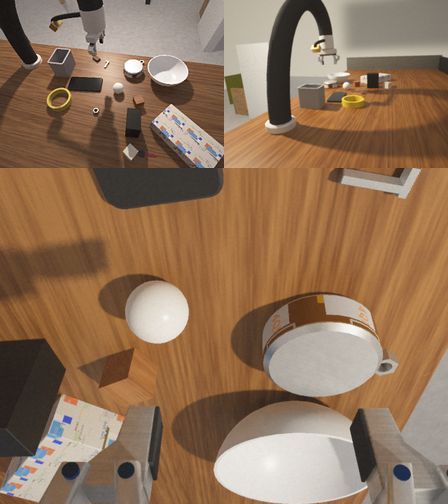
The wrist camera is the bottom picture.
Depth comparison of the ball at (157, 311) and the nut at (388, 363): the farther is the nut.
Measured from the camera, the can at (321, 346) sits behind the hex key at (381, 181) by 0.060 m.
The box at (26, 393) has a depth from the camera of 0.317 m.
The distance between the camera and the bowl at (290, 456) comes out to 0.455 m.
